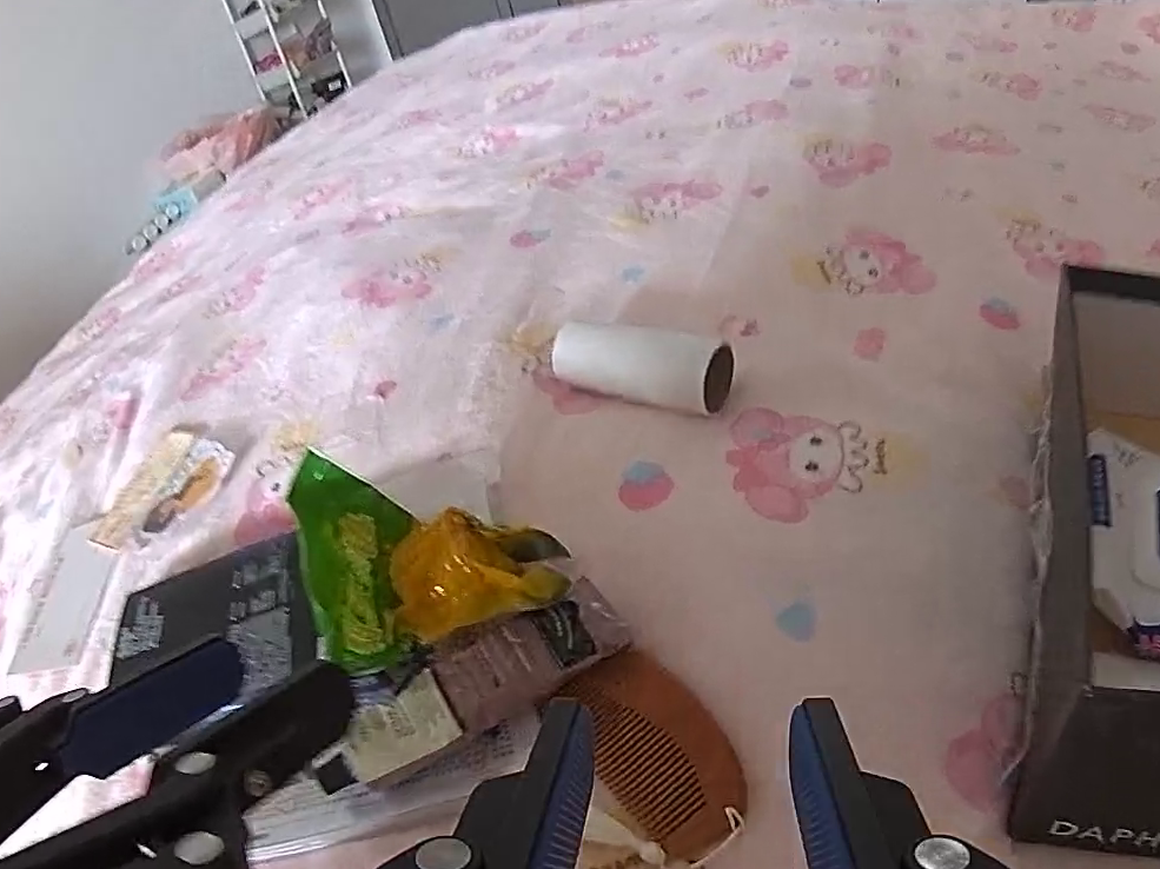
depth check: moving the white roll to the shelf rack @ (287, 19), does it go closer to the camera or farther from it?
farther
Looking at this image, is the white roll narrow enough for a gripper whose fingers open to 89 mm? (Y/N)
Y
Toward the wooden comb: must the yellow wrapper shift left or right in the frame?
right
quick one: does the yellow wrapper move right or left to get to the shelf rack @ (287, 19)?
left
